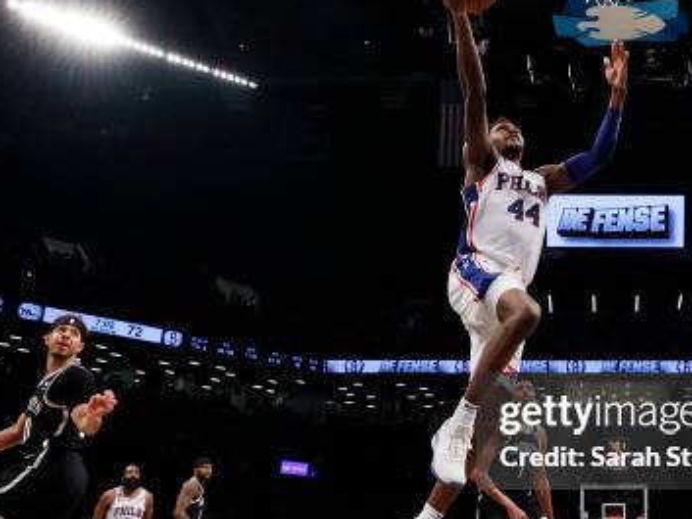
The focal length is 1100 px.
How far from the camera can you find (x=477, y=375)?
517 centimetres

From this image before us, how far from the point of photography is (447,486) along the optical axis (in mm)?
5400

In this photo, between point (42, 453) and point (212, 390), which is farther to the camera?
point (212, 390)

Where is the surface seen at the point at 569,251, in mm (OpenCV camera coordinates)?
(6012, -209, 29439)

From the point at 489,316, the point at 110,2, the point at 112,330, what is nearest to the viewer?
the point at 489,316

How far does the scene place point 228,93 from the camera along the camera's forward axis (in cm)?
2497

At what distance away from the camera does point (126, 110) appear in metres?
26.3

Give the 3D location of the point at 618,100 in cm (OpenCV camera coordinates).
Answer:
(145, -84, 584)

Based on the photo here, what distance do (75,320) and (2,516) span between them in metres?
1.10

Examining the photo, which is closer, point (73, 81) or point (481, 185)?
point (481, 185)

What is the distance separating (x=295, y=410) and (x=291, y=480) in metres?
2.17

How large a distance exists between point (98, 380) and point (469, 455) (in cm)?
2504

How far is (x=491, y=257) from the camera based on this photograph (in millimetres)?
5505

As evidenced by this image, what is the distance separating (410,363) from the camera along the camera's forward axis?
31.7 meters

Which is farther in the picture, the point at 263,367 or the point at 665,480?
the point at 263,367

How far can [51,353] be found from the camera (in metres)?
5.86

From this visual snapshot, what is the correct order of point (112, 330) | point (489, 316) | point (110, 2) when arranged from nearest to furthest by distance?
point (489, 316)
point (110, 2)
point (112, 330)

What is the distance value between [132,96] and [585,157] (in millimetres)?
20763

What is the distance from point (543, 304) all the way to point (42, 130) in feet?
51.8

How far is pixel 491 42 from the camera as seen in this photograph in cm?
1643

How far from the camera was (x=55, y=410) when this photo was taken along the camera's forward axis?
5.70m

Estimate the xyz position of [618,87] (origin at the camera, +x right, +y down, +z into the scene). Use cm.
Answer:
(145, -92, 586)

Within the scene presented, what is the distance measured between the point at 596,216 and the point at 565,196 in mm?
1037
